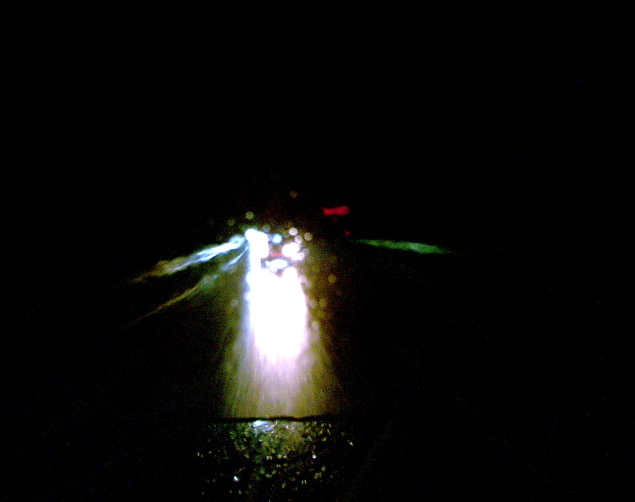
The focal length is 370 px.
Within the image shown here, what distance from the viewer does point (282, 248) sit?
1771 cm

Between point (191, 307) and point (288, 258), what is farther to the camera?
point (288, 258)

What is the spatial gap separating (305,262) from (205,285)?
7596 mm

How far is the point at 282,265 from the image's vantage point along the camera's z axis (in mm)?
17697

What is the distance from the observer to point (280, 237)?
17.6 metres

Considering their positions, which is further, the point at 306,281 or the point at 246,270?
the point at 246,270

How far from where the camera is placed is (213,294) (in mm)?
9937

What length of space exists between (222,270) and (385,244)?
418 inches

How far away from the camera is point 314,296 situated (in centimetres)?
944

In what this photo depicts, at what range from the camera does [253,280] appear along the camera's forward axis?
1258cm

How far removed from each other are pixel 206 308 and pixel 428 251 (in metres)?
11.1

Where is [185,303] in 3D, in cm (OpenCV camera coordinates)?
(-316, 128, 870)

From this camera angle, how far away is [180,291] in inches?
406

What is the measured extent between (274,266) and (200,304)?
26.8ft

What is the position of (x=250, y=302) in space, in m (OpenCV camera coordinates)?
(-1.57, 1.22, 8.68)

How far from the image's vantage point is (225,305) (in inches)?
329

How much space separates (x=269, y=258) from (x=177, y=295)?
7237 millimetres

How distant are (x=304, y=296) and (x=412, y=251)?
9.76 meters

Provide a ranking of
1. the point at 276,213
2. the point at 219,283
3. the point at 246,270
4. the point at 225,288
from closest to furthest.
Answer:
the point at 225,288 < the point at 219,283 < the point at 246,270 < the point at 276,213

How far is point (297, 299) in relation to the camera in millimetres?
9069

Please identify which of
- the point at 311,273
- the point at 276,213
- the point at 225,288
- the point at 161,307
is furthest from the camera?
the point at 276,213

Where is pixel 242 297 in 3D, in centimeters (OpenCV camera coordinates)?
(-192, 119, 938)

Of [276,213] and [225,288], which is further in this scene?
[276,213]
